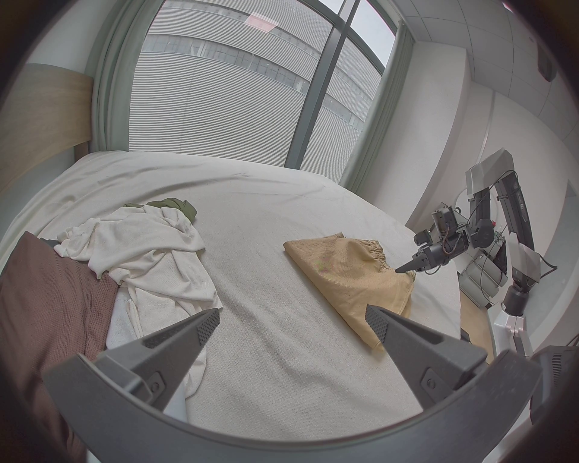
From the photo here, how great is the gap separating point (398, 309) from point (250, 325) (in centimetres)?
23.1

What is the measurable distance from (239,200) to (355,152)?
1.684m

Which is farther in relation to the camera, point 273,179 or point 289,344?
point 273,179

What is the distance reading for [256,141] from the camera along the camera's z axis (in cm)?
115.8

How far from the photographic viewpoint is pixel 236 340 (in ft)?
0.531

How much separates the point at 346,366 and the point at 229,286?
202 mm

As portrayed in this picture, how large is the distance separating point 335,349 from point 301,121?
1.568 metres

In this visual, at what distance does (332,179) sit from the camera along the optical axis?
1.747 m

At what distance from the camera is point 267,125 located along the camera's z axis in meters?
1.133

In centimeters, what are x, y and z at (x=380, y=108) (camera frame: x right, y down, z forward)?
(104.8, -141.5, 133.4)

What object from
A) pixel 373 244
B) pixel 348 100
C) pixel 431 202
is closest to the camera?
pixel 373 244

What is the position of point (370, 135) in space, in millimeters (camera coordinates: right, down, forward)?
(948, -1124, 1512)

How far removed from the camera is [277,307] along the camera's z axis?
22.0 cm

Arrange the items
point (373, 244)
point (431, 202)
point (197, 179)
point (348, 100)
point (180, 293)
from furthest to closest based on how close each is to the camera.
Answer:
1. point (431, 202)
2. point (348, 100)
3. point (197, 179)
4. point (373, 244)
5. point (180, 293)

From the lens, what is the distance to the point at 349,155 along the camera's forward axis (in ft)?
5.441

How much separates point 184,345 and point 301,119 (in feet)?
5.245

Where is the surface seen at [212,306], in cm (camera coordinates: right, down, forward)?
(-9.9, 9.6, 17.8)

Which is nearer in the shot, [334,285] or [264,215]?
[334,285]

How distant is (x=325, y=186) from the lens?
1.094 metres

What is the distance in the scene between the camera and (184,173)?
0.517 m

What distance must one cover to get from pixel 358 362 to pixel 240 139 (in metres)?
1.366

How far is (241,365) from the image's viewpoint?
5.42 inches

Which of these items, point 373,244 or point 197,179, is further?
point 197,179
